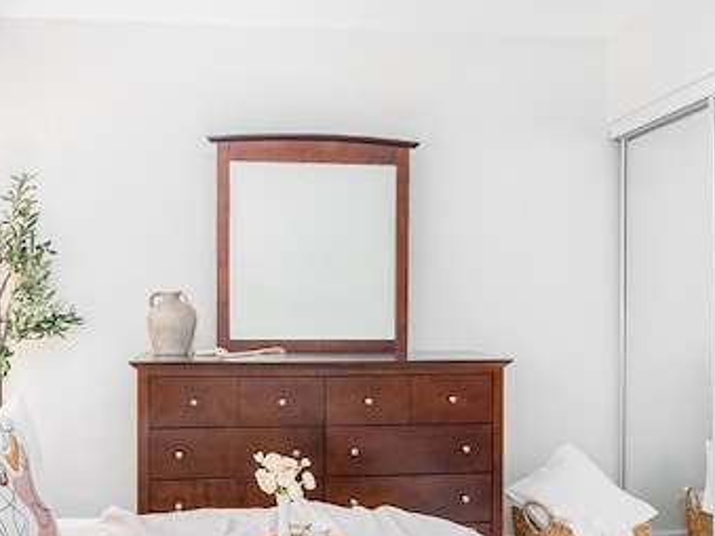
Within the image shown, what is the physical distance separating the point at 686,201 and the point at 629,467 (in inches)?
52.2

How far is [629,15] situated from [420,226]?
138cm

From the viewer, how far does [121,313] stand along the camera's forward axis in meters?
3.12

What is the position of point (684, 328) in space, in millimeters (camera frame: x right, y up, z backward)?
(1413, -273, -2976)

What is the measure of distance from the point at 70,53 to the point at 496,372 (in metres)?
2.45

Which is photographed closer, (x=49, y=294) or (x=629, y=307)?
(x=49, y=294)

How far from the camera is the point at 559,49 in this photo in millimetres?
3596

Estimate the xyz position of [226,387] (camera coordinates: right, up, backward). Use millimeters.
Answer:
(-531, -484, -2611)

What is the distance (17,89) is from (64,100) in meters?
0.21

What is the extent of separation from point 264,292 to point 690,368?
6.22 ft

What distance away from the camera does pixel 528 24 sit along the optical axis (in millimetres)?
3422

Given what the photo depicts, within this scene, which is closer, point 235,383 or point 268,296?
point 235,383

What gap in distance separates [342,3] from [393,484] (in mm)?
2129

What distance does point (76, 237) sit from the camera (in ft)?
10.2

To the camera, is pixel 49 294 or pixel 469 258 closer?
pixel 49 294

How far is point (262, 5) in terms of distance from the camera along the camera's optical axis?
311 centimetres

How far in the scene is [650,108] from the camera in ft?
10.5

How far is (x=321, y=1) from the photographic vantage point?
10.1ft

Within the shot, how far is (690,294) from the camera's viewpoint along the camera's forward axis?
2.95m

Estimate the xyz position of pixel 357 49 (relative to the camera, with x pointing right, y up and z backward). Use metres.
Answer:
(-0.01, 1.06, -3.40)

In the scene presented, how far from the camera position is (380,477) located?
8.82 ft
